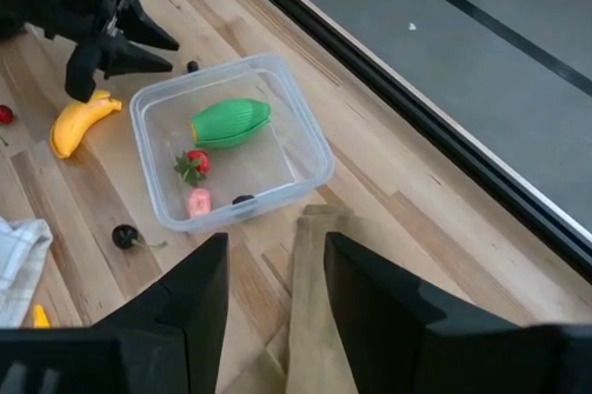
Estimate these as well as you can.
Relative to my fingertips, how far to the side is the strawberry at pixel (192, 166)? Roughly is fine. 66 millimeters to the left
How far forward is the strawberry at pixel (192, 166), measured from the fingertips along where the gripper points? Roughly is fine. 281 millimeters
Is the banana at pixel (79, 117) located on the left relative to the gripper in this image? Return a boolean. true
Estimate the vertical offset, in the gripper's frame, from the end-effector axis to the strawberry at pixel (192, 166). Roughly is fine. 68 millimeters down
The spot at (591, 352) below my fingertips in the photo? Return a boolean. true
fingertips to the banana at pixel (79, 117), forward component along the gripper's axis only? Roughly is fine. 344 millimeters
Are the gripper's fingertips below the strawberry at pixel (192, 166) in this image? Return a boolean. true
